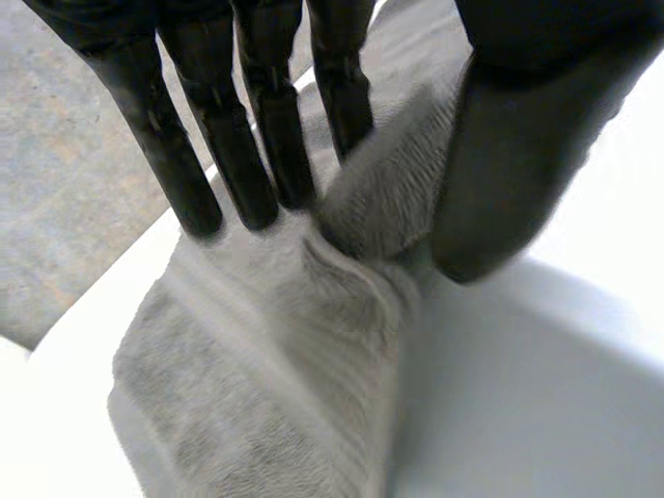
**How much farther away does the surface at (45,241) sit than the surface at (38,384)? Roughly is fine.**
About 4in.

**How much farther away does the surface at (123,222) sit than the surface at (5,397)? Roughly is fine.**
About 5in.

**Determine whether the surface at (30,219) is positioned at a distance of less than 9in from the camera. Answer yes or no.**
No.

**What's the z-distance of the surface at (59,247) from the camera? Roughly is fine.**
About 23in.

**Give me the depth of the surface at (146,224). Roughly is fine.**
About 24in.

